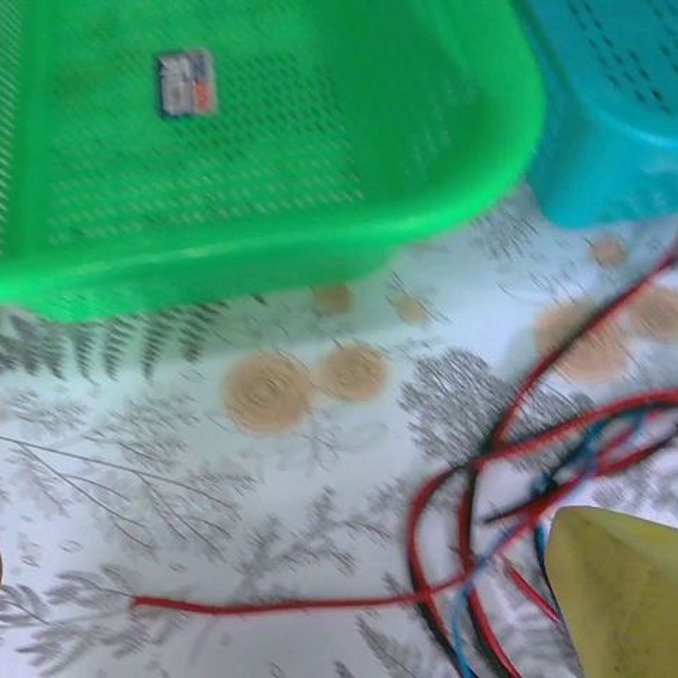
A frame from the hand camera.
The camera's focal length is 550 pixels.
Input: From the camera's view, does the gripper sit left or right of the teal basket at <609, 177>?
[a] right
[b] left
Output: b
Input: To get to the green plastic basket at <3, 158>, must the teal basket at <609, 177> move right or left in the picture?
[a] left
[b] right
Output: a
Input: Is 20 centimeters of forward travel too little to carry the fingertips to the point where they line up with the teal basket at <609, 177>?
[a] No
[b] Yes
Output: a
